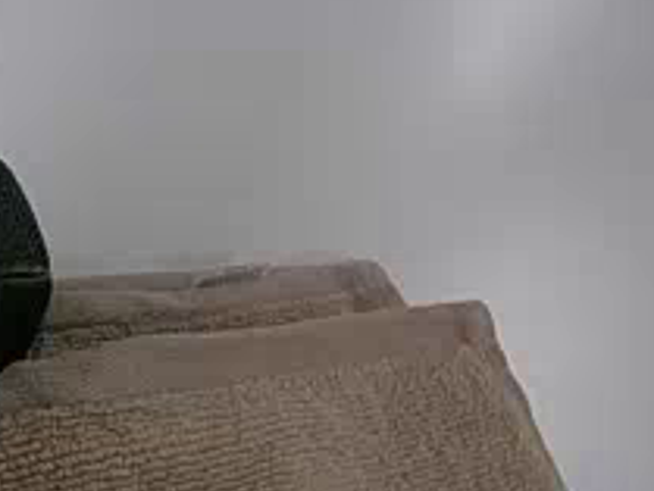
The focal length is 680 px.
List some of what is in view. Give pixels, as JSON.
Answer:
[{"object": "towel", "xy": [276, 476]}]

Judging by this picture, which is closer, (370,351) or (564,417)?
(370,351)

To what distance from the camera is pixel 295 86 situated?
0.984 feet

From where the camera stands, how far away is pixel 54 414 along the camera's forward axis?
162 millimetres

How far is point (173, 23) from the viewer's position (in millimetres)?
285

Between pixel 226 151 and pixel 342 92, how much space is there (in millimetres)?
75

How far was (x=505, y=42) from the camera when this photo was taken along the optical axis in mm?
400

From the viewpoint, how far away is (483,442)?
23.9cm

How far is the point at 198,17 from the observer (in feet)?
0.962

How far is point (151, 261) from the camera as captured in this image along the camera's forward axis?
0.220 metres

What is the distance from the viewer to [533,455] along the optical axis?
0.248 meters

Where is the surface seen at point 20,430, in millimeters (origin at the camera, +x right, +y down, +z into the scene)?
(-74, 44, 156)

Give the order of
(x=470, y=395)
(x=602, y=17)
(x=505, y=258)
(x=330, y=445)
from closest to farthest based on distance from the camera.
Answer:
(x=330, y=445) → (x=470, y=395) → (x=505, y=258) → (x=602, y=17)

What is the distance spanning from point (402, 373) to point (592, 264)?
139mm

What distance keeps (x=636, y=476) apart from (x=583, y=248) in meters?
0.108

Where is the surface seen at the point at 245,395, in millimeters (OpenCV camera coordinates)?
(-24, 44, 197)

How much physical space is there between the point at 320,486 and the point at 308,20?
8.71 inches

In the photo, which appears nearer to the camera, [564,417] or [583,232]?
[564,417]
